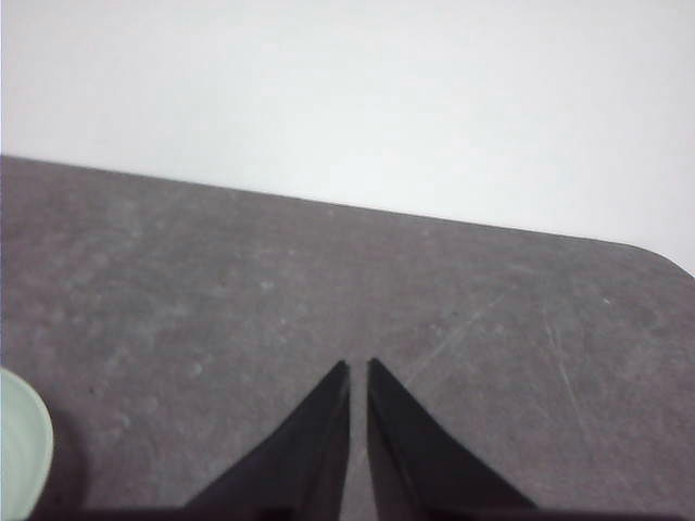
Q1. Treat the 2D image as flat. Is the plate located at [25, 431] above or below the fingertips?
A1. below

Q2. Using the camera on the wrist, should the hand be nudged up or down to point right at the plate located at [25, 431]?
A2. down

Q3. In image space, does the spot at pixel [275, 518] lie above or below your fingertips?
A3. below

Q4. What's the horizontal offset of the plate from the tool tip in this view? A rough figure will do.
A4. left: 176 mm

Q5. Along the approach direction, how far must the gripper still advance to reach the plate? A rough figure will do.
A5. around 106 mm

